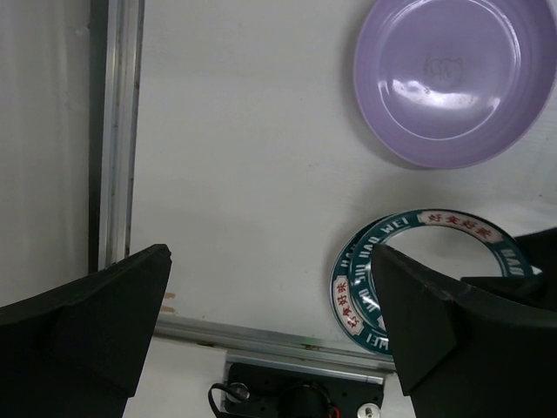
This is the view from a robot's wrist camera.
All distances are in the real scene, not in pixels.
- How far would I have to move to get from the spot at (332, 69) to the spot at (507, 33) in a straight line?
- 0.178 m
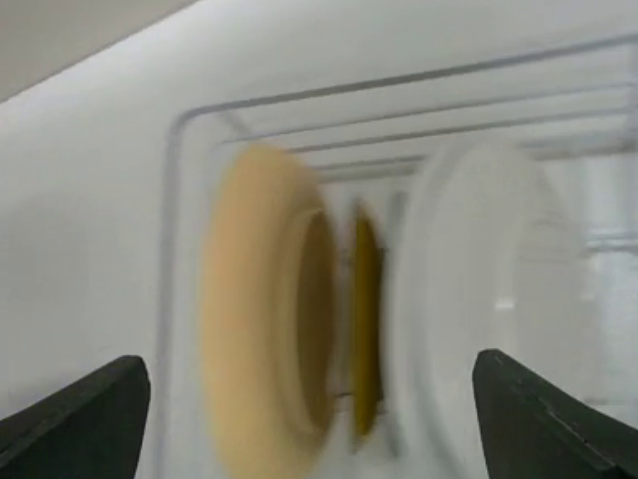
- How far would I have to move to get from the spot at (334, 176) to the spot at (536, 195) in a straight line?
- 0.184 m
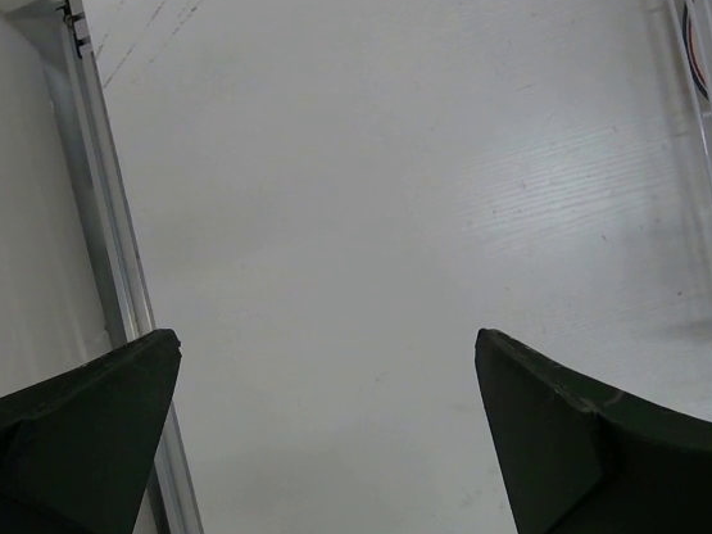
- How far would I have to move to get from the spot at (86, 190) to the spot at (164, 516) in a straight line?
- 0.356 m
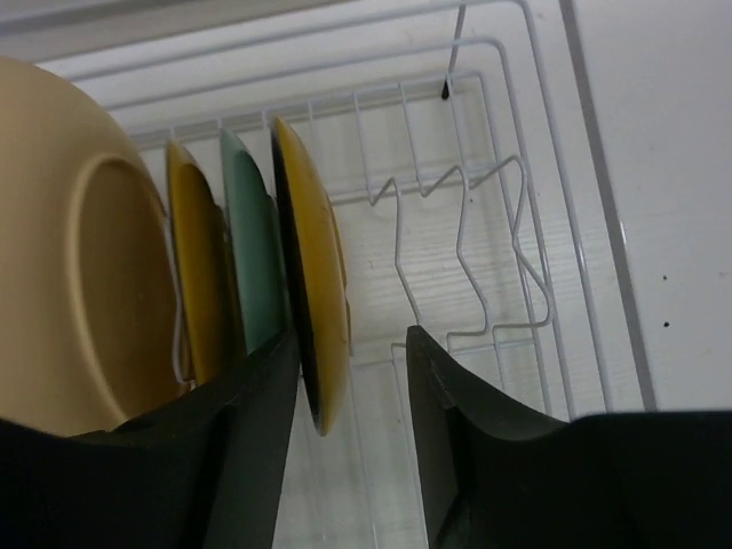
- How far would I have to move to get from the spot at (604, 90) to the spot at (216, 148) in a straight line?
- 0.263 m
